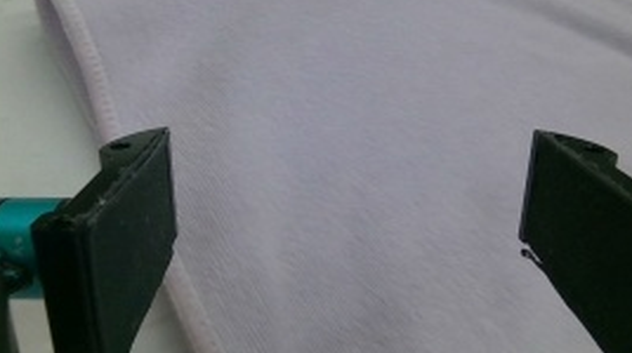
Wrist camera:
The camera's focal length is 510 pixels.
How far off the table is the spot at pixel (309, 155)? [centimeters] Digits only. 0.0
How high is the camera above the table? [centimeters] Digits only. 14.4
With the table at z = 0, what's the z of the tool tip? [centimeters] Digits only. 5.8
